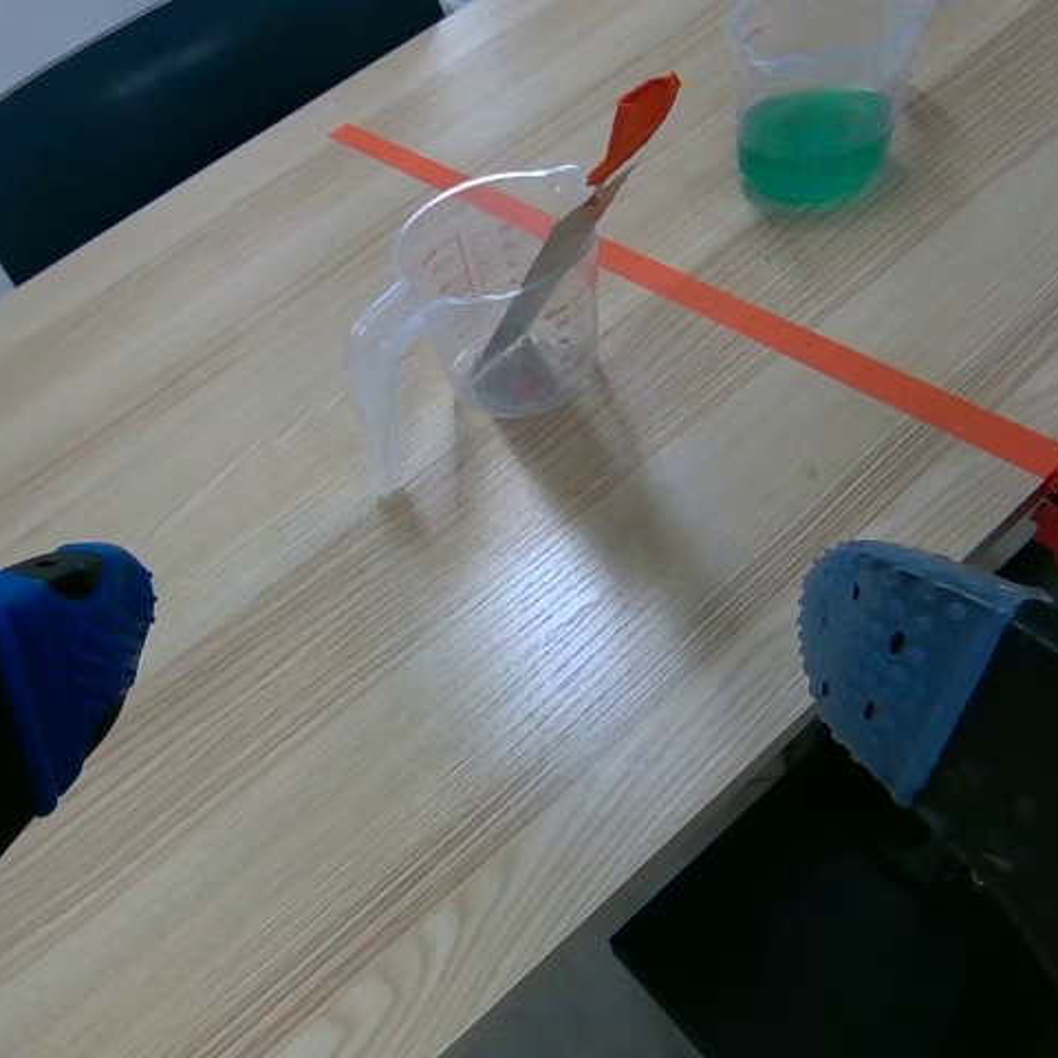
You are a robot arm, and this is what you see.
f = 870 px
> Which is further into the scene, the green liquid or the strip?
The green liquid
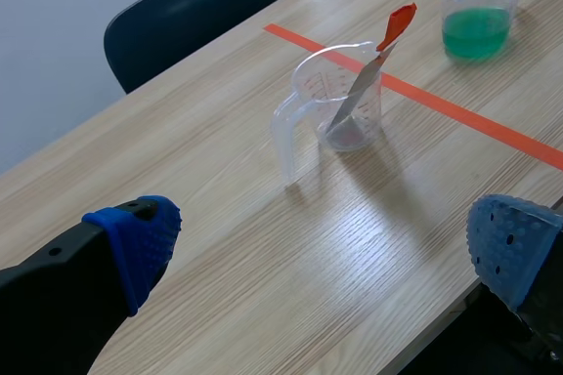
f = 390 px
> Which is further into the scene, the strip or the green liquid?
The green liquid
